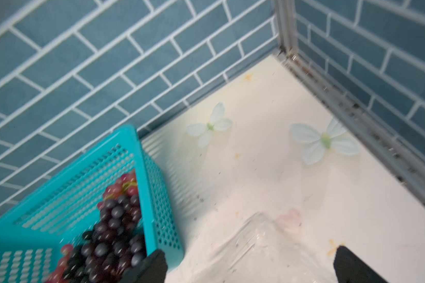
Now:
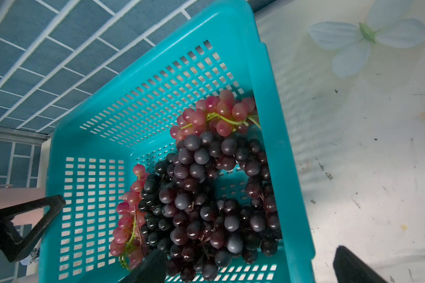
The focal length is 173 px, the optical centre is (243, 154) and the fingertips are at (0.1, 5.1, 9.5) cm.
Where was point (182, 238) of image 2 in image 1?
[99, 275]
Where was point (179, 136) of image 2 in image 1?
[102, 206]
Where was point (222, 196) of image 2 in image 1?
[133, 236]
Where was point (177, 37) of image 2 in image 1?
[100, 144]
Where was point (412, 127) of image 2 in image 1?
[232, 162]
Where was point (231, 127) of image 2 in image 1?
[136, 187]
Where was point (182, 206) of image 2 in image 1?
[101, 253]
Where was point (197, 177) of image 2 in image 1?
[115, 228]
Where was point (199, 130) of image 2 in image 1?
[116, 195]
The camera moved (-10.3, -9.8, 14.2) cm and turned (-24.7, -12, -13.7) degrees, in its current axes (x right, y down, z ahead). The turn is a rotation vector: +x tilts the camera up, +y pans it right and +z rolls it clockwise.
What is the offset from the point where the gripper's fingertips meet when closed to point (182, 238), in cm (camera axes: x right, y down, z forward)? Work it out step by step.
In image 1: (99, 275)
Lens distortion: small
Corrected for the turn = (99, 275) rotated by (24.7, 12, 13.7) degrees = (155, 154)
Shift in y = 154 - 238 = -84 px
Pixels from centre = 154 - 154 = 0 px
Depth = (focal length × move down - pixels from centre × move ahead) / shift = (173 × (-9.8) - 0 × 14.2) / (-84) = (-1695.4 - 0) / (-84) = -1695.4 / (-84) = 20.2 cm
Right of the camera ≈ -7.2 cm
Down from the camera ≈ 9.1 cm
From the fingertips = (right, down, depth) - fingertips = (-7.2, 9.1, 20.2) - (0.1, 5.1, 9.5) = (-7.3, 4.0, 10.7) cm
If I closed now, would that point be between the fingertips? no
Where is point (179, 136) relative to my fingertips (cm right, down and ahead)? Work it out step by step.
In image 1: (102, 206)
Lens distortion: small, but non-square pixels can throw off triangulation
Estimated depth ≈ 23.9 cm
Right of the camera ≈ -9.0 cm
Down from the camera ≈ -2.3 cm
From the fingertips = (right, down, depth) - fingertips = (-9.0, -2.3, 23.9) - (0.1, 5.1, 9.5) = (-9.1, -7.4, 14.4) cm
If I closed now, would that point be between the fingertips? no
